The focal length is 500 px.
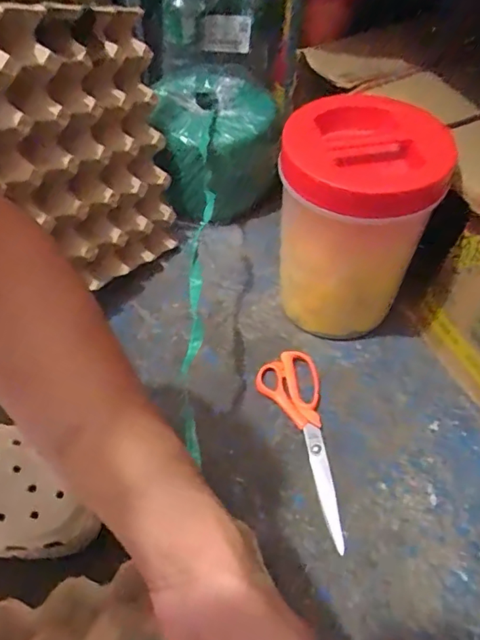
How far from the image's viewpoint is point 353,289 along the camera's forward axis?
54.4 cm

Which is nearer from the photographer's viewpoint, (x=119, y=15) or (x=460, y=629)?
(x=460, y=629)

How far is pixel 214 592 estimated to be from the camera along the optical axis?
0.243m

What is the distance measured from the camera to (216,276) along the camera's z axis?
700 millimetres

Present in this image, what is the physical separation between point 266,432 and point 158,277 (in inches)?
11.13

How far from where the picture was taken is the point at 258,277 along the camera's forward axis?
694mm

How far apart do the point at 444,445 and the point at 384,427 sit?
64mm

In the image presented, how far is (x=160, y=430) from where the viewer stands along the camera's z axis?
0.907 feet

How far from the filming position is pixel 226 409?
572mm

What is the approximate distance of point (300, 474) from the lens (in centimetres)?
52.0

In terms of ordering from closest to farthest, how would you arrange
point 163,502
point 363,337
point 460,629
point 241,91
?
point 163,502 < point 460,629 < point 363,337 < point 241,91

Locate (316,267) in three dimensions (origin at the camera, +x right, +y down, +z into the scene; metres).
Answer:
(0.083, -0.057, 0.541)

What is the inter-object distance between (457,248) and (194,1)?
54.6 cm

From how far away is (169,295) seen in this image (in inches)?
27.19

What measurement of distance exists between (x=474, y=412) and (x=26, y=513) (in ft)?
1.547

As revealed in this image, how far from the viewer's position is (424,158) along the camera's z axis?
0.469m

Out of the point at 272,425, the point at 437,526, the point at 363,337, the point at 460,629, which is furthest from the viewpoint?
the point at 363,337

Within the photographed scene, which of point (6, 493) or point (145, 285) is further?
point (145, 285)

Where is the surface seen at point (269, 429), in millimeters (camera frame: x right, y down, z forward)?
(33, 121, 553)

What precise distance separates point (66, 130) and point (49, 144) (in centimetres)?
2.7

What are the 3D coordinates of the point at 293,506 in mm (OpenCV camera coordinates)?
(54, 187, 503)

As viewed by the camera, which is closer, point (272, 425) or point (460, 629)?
point (460, 629)

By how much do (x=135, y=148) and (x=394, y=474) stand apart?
0.485 metres
